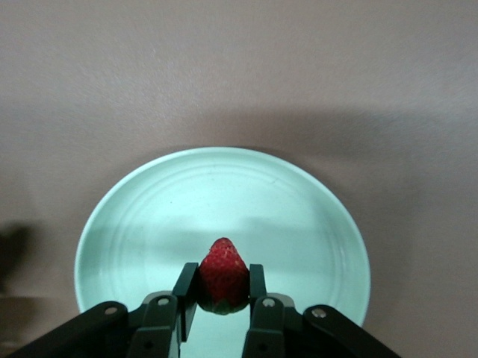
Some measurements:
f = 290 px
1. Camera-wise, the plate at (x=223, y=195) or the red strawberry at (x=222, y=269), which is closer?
The red strawberry.
